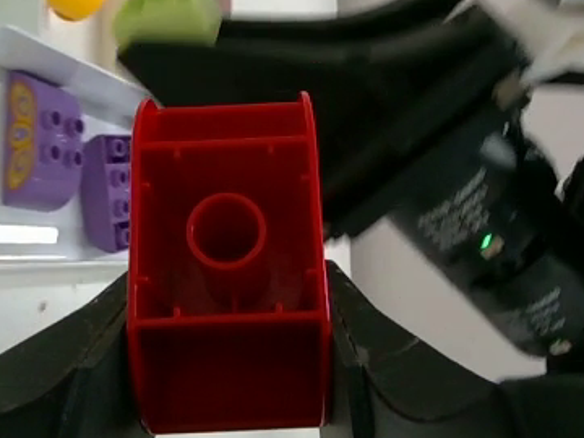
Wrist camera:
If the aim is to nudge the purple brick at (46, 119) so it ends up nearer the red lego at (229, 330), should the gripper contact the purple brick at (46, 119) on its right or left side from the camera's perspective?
Left
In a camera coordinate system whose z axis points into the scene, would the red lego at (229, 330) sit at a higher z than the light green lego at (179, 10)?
No
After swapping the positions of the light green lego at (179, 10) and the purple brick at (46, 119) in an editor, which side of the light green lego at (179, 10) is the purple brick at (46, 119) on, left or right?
Right
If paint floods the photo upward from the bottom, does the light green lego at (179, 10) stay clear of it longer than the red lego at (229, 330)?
Yes
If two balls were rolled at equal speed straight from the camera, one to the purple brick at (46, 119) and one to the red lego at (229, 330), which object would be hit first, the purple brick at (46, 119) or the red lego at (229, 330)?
The red lego
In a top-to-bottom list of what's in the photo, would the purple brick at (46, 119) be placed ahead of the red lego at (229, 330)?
Yes
